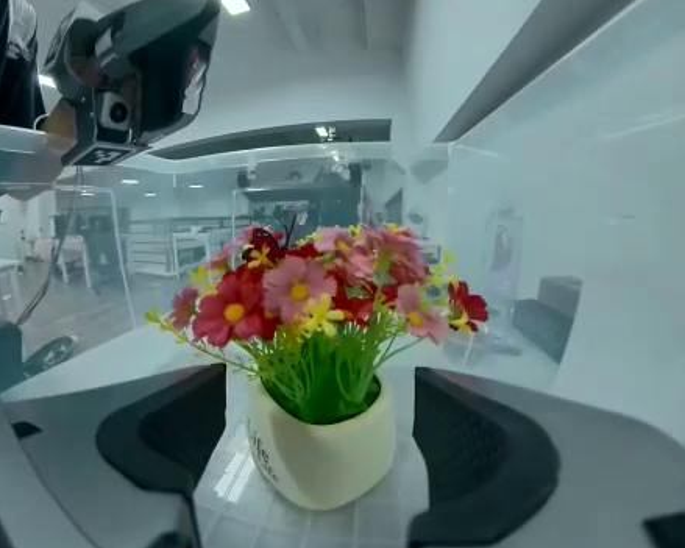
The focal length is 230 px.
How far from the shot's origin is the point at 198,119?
273.4cm

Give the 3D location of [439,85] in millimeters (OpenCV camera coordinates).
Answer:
(641, -1168, 1186)

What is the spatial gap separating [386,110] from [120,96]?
3.09 m

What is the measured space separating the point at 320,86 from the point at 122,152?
10.583 feet

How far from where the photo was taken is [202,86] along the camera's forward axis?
153mm

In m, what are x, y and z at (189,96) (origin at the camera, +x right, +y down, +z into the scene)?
(-0.132, -0.156, 0.148)

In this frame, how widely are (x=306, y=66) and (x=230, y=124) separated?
1.33m

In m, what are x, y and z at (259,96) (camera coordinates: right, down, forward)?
(-1.081, -2.412, 2.565)

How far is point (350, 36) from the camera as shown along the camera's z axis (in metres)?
2.18

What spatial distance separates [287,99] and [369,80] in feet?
3.52

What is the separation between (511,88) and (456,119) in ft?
1.39

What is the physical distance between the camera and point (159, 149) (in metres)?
2.96

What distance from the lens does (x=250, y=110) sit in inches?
104.07

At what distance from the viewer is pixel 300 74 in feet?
7.95

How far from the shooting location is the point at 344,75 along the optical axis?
94.11 inches

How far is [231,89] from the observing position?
255.0cm

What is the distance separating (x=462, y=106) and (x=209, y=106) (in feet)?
11.40

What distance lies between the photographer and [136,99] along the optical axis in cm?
12.6

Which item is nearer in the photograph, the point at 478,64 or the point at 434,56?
the point at 478,64
